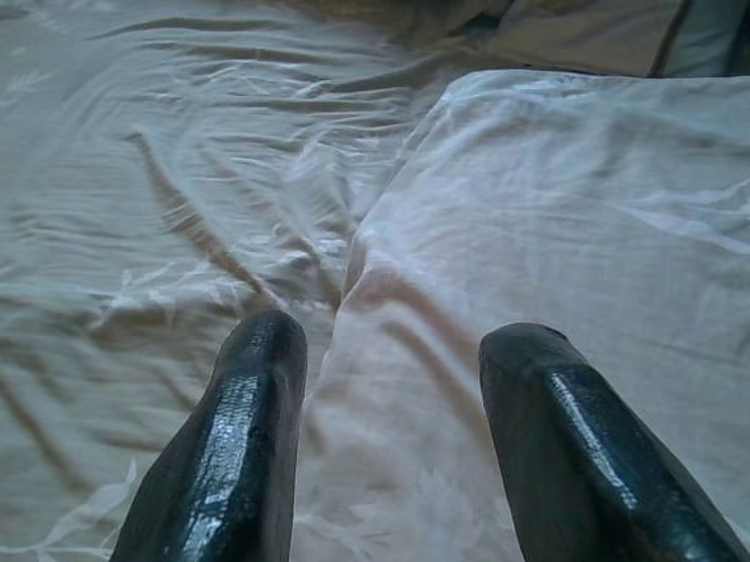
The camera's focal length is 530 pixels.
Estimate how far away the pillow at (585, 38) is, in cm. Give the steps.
True span ≈ 21.1 cm
Opposite edges: (495, 38), (669, 38)
Span in pixels = 669 − 495 = 174 px
Depth = focal length × true span / span in pixels = 530 × 21.1 / 174 = 64.3 cm
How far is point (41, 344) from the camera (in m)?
0.409
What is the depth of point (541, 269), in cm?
32.7
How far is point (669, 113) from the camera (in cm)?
42.5
